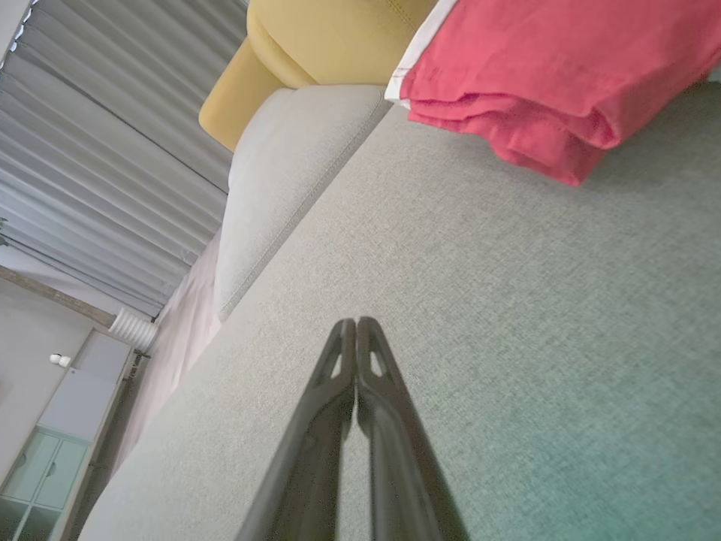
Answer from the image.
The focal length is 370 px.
The segment joining the garment located at (548, 68) and point (294, 68) has a length of 1.699 m.
In this image, the depth of point (498, 187) is roughly 0.207 m.
Of point (665, 119) and point (294, 68), the one with the larger depth is point (294, 68).
The depth of the garment located at (548, 68) is 0.143 m.
